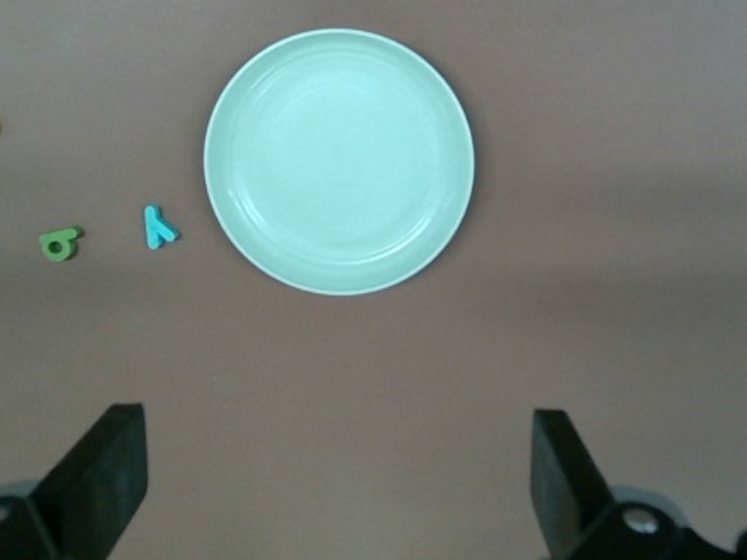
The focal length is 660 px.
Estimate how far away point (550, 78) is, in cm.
48.9
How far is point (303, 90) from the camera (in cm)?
49.1
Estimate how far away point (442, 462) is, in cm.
55.9
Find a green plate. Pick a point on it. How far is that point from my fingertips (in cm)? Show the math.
Where the fingertips would meet: at (344, 423), depth ≈ 16.4 cm
Green plate: at (340, 148), depth ≈ 50.0 cm
Ahead = object depth − fingertip depth = 50.0 − 16.4 = 33.6 cm
Right of the fingertips ≈ -2.5 cm
Down from the fingertips ≈ -8.7 cm
Total distance = √(ahead² + right² + down²) = √(33.6² + (-2.5)² + (-8.7)²) = 34.8 cm
